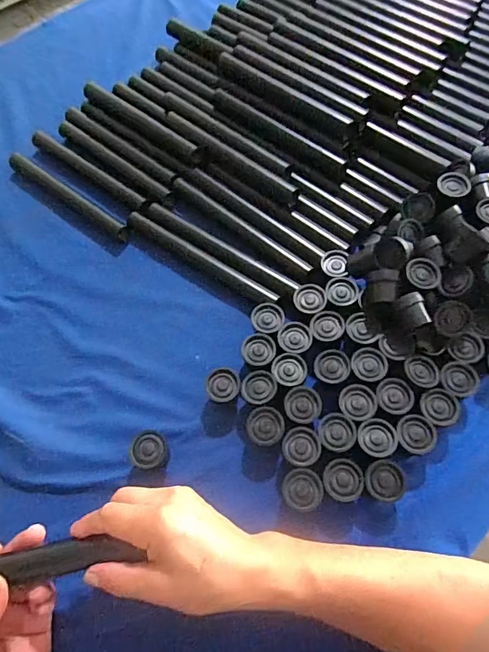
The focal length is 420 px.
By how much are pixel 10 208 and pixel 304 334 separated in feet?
1.41

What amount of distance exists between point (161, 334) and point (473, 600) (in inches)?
14.38

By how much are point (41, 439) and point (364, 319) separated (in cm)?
35.3

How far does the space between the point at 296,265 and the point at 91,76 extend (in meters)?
0.49

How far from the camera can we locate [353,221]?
0.51m

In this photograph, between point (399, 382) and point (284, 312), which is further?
point (284, 312)

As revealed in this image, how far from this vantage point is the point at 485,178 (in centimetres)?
47.0

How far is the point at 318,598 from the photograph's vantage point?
0.994 feet

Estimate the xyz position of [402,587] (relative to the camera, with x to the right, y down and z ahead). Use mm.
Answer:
(115, 190, 305)

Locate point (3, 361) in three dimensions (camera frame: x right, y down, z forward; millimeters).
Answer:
(-268, 39, 467)

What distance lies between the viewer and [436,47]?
1.865ft

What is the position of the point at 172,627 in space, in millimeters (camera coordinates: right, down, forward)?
(-67, 280, 390)

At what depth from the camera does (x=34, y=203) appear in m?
0.56

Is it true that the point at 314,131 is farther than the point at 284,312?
Yes

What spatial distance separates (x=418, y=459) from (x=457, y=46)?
1.793ft

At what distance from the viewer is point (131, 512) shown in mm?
304

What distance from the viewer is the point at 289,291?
1.525 ft

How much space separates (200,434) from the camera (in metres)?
0.43

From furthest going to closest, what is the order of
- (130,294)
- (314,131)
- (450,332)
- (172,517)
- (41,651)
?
(314,131)
(130,294)
(450,332)
(41,651)
(172,517)

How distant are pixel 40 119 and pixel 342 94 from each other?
17.71 inches

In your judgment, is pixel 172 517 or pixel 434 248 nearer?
pixel 172 517

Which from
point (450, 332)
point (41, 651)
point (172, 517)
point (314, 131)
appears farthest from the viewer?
point (314, 131)

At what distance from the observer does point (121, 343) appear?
1.564 ft
